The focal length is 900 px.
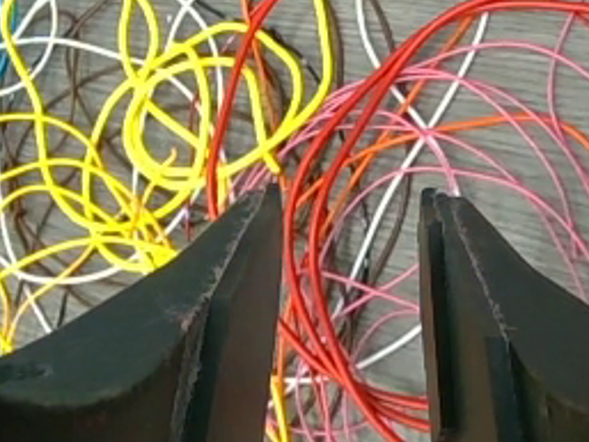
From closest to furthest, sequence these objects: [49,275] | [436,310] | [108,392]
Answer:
[108,392] < [436,310] < [49,275]

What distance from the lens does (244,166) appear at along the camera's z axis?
28.9 centimetres

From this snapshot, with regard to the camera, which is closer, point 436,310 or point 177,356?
point 177,356

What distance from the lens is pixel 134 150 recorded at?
320 millimetres

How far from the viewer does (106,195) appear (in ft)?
1.13

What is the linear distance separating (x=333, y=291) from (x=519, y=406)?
0.747 ft

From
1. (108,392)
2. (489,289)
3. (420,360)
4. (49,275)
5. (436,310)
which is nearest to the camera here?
(108,392)

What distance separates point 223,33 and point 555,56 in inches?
4.89

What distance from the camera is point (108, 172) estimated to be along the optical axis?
346 mm

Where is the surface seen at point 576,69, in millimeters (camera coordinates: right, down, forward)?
(87, -46, 267)

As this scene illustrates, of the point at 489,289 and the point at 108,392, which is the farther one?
the point at 489,289

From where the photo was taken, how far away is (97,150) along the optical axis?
349mm

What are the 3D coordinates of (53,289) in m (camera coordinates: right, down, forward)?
(-0.090, 0.025, 0.352)

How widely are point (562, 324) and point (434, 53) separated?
210 millimetres

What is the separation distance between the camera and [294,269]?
0.29 m

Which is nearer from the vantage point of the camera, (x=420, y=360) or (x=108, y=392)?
(x=108, y=392)

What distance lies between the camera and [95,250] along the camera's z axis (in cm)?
34.5

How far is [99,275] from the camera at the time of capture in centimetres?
34.0

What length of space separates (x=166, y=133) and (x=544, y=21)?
0.14 m

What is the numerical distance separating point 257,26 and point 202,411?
231 millimetres

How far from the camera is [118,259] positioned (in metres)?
0.33

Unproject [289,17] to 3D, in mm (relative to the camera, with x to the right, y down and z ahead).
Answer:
(-2, -73, 316)

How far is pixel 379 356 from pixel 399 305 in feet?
0.06
